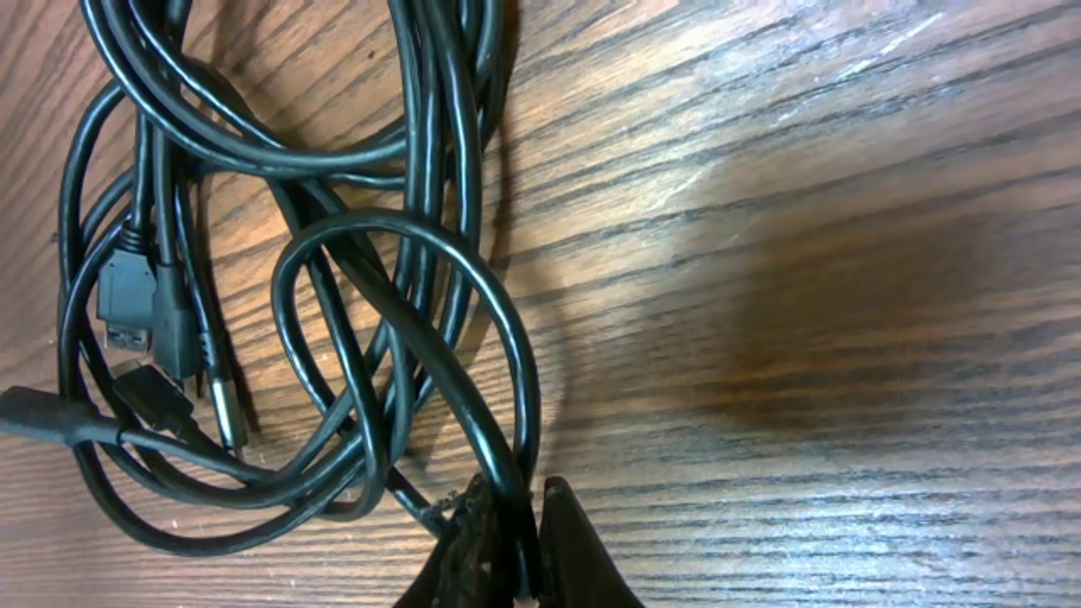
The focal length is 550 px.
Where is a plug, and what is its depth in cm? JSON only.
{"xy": [125, 281], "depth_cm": 15.9}
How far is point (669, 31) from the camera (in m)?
0.098
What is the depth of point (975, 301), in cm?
8.7
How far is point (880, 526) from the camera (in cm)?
9.9
